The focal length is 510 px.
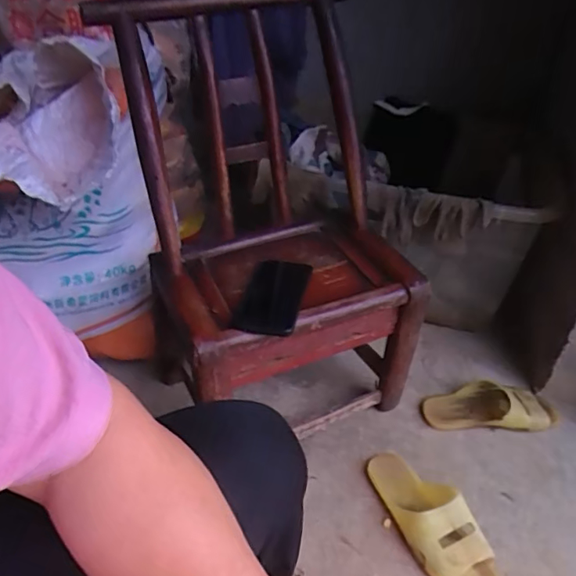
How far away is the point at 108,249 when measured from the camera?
2.697 feet

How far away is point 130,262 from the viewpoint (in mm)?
842

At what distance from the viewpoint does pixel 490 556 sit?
720mm

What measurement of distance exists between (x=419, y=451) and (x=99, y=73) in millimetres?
756

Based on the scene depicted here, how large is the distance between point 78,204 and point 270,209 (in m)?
0.352

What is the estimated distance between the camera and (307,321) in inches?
27.68

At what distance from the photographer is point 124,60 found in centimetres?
66.2

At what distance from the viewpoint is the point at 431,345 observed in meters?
1.059

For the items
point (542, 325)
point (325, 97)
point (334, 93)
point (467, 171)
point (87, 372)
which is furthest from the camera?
point (467, 171)

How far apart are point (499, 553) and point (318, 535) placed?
10.43 inches

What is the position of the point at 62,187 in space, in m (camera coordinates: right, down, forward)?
(-0.322, -0.143, 0.724)

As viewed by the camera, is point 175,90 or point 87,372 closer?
point 87,372

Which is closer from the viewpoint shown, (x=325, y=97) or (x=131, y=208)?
(x=131, y=208)

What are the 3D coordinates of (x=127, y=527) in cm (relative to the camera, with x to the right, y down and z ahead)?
(-8.7, 12.9, 27.2)

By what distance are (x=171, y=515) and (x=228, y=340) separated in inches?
15.04

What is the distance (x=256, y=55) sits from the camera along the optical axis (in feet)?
2.446

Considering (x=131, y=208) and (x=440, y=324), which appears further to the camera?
(x=440, y=324)

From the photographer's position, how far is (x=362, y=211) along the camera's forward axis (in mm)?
834

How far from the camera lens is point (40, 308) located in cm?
27.6

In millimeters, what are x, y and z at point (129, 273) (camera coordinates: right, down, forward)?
(-266, -24, 853)

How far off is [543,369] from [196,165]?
89.3cm

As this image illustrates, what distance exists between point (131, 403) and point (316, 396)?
67.6 cm

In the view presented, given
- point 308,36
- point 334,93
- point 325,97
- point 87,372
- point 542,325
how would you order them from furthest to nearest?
point 325,97 > point 542,325 > point 308,36 > point 334,93 > point 87,372
